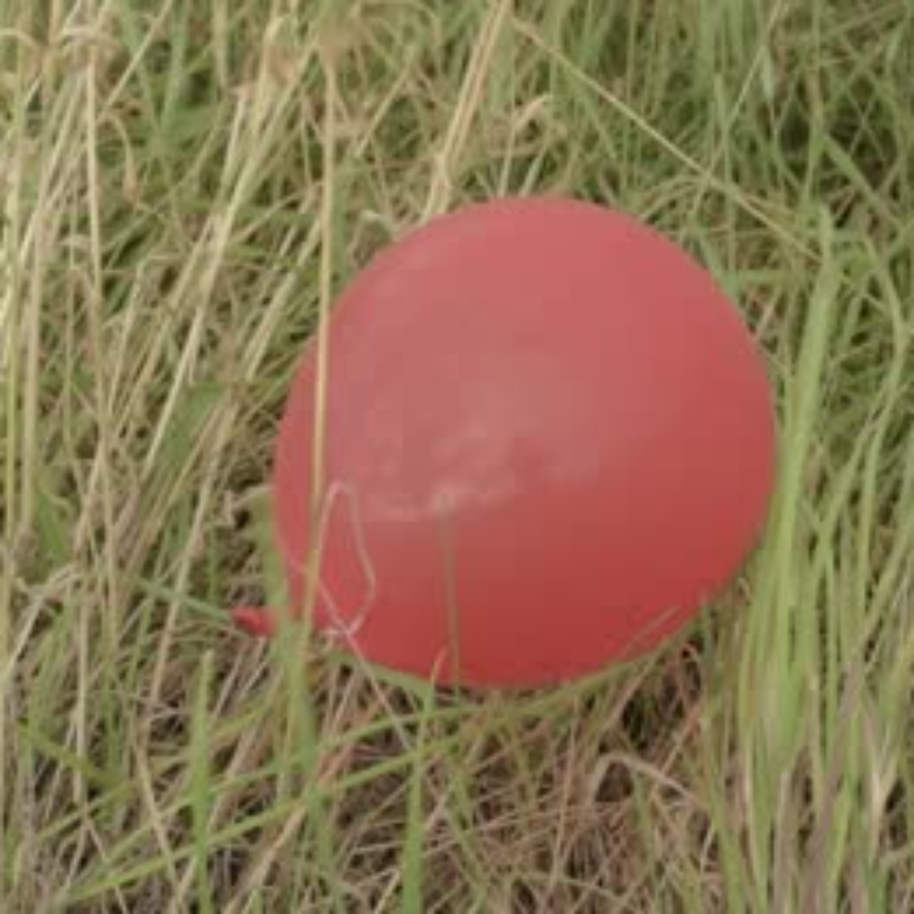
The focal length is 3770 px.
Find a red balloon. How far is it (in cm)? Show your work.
Position in the image: (520, 446)
Edges: (253, 628), (716, 285)
Size in pixels = sqrt((716 - 253)**2 + (628 - 285)**2) = 576 px
Physical size ~ 26.0 cm
Distance from the camera = focal length * physical size / size in pixels = 3770 * 26.0 / 576 = 170.2 cm
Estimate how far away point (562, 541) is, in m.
1.681
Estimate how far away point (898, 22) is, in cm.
217.1
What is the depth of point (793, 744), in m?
1.766
